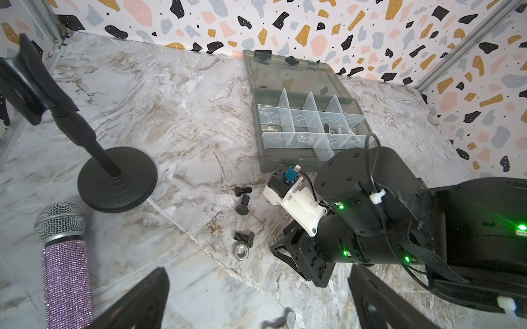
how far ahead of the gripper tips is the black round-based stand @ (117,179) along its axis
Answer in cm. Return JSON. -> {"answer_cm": 20.5}
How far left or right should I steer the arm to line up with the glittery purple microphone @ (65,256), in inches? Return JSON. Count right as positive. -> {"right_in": -9.7}
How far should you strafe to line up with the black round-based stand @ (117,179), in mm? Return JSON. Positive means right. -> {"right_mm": -236}
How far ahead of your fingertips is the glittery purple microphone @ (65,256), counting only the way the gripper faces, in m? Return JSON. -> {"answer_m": 0.101}
